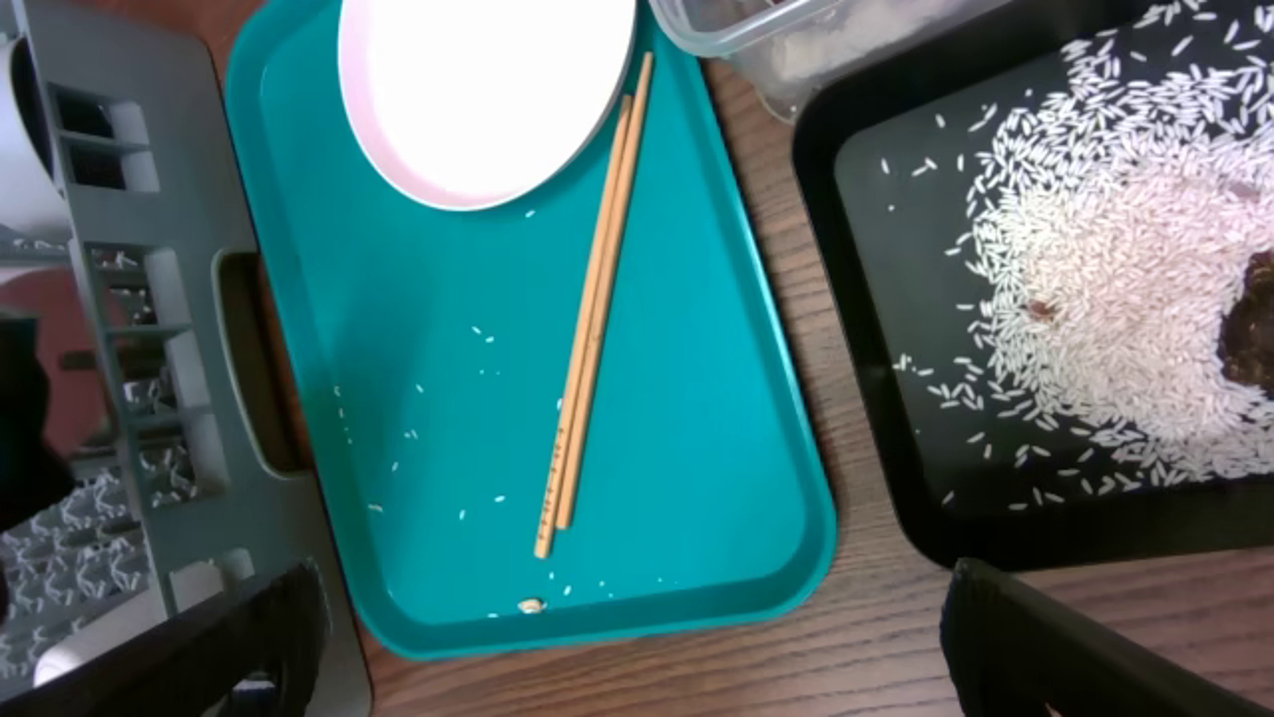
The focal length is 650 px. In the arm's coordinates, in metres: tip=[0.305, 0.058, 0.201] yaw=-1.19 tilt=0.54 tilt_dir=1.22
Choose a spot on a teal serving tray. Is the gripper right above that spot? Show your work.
Teal serving tray: pixel (426, 295)
Where the gripper would land: (827, 403)
Gap right in the picture ≈ -0.226 m
Gap up in the picture ≈ 0.047 m
Picture right, in the arm's axes = (cos(yaw), sin(yaw)) = (cos(-1.19), sin(-1.19)) = (0.372, -0.928)
Picture up, in the arm's axes = (-sin(yaw), cos(yaw)) = (0.928, 0.372)
Move = gap right × picture right + gap up × picture up = -0.226 × (0.372, -0.928) + 0.047 × (0.928, 0.372) = (-0.040, 0.227) m
New position = tip + move = (0.305, 0.058) + (-0.040, 0.227) = (0.265, 0.285) m
Distance to move = √((-0.040)² + 0.227²) = 0.230 m
Lined up (within 0.02 m)? 0.230 ≥ 0.02, so no
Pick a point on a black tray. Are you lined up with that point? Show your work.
Black tray: pixel (1215, 516)
Where the gripper would land: (827, 403)
Gap right in the picture ≈ 0.133 m
Gap up in the picture ≈ -0.028 m
Picture right, in the arm's axes = (cos(yaw), sin(yaw)) = (cos(-1.19), sin(-1.19)) = (0.372, -0.928)
Picture up, in the arm's axes = (-sin(yaw), cos(yaw)) = (0.928, 0.372)
Move = gap right × picture right + gap up × picture up = 0.133 × (0.372, -0.928) + (-0.028) × (0.928, 0.372) = (0.023, -0.134) m
New position = tip + move = (0.305, 0.058) + (0.023, -0.134) = (0.328, -0.076) m
Distance to move = √(0.023² + (-0.134)²) = 0.136 m
Lined up (within 0.02 m)? 0.136 ≥ 0.02, so no
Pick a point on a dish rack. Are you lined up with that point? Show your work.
Dish rack: pixel (180, 518)
Where the gripper would land: (827, 403)
Gap right in the picture ≈ -0.335 m
Gap up in the picture ≈ -0.077 m
Picture right, in the arm's axes = (cos(yaw), sin(yaw)) = (cos(-1.19), sin(-1.19)) = (0.372, -0.928)
Picture up, in the arm's axes = (-sin(yaw), cos(yaw)) = (0.928, 0.372)
Move = gap right × picture right + gap up × picture up = -0.335 × (0.372, -0.928) + (-0.077) × (0.928, 0.372) = (-0.196, 0.282) m
New position = tip + move = (0.305, 0.058) + (-0.196, 0.282) = (0.109, 0.340) m
Distance to move = √((-0.196)² + 0.282²) = 0.343 m
Lined up (within 0.02 m)? 0.343 ≥ 0.02, so no
